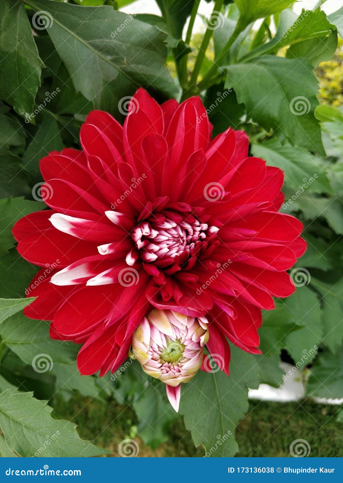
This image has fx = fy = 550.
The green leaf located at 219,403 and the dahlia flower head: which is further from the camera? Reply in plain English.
Of the two, the green leaf located at 219,403 and the dahlia flower head, the farther is the green leaf.
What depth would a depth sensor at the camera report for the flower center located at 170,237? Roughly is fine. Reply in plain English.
The camera's distance to the flower center located at 170,237 comes out to 27 centimetres.
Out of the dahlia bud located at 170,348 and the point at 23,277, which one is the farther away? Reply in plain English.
As for the dahlia bud located at 170,348 and the point at 23,277, the farther away is the point at 23,277.
